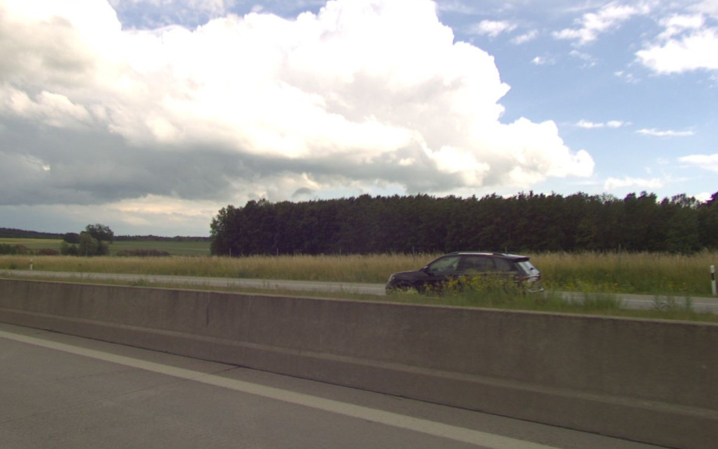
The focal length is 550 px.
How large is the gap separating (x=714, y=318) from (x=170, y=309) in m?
6.36

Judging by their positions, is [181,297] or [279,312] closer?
[279,312]

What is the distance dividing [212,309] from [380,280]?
23.9 m

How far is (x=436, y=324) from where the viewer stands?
5596mm

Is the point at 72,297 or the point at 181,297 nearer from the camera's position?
the point at 181,297

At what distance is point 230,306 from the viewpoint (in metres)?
7.14

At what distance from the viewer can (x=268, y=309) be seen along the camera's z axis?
6.76 m

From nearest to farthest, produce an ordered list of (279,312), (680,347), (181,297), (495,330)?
(680,347), (495,330), (279,312), (181,297)

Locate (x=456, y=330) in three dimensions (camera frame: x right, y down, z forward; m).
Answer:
(0.91, 0.99, 5.45)

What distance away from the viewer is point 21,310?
34.0ft

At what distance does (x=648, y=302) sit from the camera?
629cm

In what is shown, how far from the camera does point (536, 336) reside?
5077mm

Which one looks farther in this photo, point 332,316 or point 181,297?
point 181,297

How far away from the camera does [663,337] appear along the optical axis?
15.1ft

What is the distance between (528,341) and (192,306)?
4.59 m

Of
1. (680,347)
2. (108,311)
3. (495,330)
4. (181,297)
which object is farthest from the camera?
(108,311)

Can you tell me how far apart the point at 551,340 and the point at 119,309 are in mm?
6545

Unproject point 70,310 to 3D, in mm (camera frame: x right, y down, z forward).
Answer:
(-5196, 1502, 9303)

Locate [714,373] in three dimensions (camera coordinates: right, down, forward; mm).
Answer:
(2571, 1064, 4414)

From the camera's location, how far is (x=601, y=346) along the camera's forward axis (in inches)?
188

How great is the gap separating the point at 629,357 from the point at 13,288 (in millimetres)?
11148

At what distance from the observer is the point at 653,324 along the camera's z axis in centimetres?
466

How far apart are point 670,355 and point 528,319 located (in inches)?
41.6
